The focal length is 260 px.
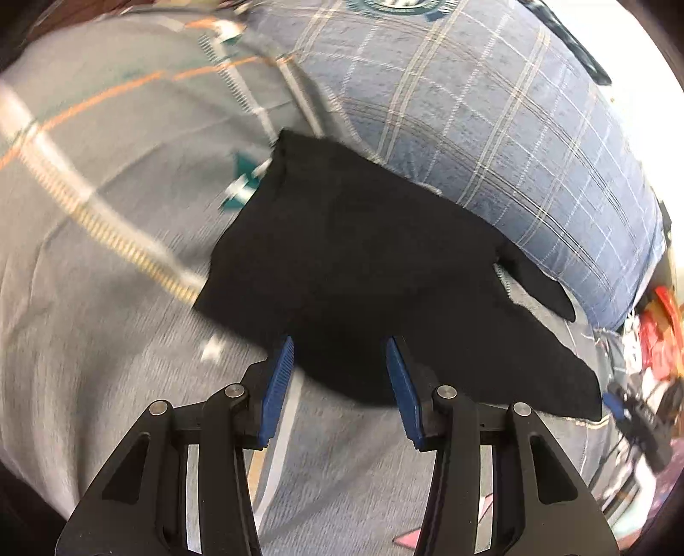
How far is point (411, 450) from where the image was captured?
0.151m

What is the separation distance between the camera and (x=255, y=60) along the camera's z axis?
0.215 meters

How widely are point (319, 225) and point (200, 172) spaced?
0.339 feet

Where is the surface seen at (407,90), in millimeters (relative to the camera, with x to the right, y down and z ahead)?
(96, -265, 290)

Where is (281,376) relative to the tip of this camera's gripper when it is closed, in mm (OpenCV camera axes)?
(-21, 1, -39)

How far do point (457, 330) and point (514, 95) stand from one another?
37.8 centimetres

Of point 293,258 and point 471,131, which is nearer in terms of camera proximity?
point 293,258

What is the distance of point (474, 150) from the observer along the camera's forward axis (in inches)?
12.90

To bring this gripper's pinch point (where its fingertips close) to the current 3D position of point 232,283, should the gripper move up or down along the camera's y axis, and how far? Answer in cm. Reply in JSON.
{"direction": "up", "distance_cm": 3.2}

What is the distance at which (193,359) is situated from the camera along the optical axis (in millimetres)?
136

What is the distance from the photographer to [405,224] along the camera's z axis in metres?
0.248

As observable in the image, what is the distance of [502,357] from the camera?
0.696ft

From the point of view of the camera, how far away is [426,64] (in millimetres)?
263

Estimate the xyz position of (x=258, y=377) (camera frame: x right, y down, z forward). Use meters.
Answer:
(-0.028, 0.034, 0.084)

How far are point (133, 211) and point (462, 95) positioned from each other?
412 mm

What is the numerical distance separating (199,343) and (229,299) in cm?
3.6

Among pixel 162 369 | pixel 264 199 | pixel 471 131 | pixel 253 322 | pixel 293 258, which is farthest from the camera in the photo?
pixel 471 131

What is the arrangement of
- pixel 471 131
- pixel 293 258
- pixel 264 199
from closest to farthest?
pixel 293 258 → pixel 264 199 → pixel 471 131

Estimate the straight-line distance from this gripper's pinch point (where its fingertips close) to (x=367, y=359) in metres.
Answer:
0.050

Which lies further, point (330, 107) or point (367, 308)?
point (330, 107)

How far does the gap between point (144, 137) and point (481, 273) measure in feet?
1.088

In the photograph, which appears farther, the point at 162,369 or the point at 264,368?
the point at 162,369

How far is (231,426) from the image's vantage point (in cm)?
6.1

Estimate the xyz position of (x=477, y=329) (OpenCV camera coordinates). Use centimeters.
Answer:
(12.8, 4.6, 21.7)

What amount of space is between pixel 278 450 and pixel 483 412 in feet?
0.371

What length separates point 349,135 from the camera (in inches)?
13.45

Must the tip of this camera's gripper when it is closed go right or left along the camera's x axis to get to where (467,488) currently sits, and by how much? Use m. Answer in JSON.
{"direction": "right", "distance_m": 0.029}
